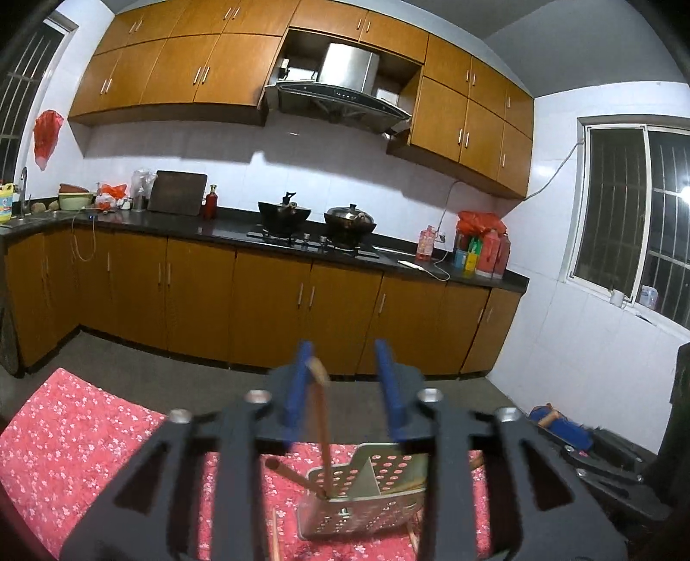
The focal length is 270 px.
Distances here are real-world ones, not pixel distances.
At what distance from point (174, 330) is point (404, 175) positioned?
71.11 inches

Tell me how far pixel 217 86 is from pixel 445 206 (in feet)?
5.916

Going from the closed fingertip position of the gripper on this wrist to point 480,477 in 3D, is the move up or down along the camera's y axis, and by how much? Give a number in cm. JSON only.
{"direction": "down", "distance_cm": 30.1}

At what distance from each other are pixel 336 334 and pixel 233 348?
0.569 m

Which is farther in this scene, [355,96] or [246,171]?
[246,171]

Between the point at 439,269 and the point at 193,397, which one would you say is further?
the point at 439,269

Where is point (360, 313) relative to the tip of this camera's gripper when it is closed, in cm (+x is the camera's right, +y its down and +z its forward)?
(8.8, 13.3, 126.9)

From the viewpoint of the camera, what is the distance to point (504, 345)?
173.2 centimetres

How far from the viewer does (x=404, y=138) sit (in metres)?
1.441

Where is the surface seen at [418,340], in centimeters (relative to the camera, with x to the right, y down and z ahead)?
(44.6, 35.3, 153.3)

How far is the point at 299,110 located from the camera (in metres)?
1.421

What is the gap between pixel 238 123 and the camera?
1461 mm

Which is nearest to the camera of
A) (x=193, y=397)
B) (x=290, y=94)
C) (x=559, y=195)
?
(x=193, y=397)

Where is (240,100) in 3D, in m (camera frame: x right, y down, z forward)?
(-0.565, -0.989, 1.122)

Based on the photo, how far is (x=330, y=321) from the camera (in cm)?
137.7

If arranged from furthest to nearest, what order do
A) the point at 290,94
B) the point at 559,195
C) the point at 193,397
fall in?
the point at 559,195 > the point at 290,94 > the point at 193,397

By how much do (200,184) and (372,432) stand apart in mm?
1796

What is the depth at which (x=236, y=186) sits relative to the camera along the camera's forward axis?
1.580 metres

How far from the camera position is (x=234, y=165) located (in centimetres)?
153.8

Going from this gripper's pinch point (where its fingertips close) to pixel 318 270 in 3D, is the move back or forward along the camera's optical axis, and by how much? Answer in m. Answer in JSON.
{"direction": "forward", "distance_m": 1.155}

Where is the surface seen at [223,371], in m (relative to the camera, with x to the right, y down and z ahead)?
(-0.681, 0.506, 1.329)

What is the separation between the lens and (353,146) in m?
1.667

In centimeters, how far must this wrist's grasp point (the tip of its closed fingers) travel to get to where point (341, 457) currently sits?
31.8

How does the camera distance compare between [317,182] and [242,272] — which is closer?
[242,272]

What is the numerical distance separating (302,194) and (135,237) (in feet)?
3.561

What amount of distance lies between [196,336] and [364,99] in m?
1.573

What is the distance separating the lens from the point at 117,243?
1003mm
